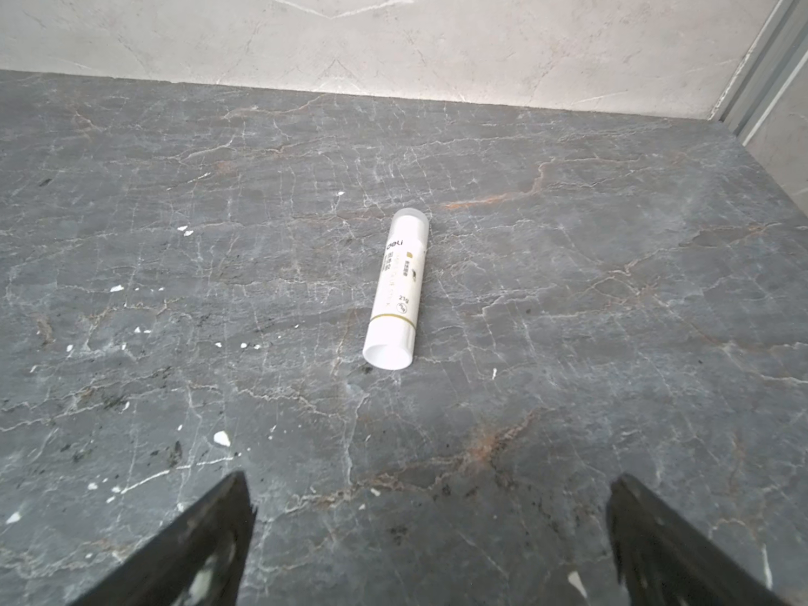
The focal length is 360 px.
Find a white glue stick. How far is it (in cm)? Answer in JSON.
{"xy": [395, 310], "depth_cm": 18.7}
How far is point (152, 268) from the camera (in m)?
0.230
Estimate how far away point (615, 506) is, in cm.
9.2
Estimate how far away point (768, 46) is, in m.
0.361
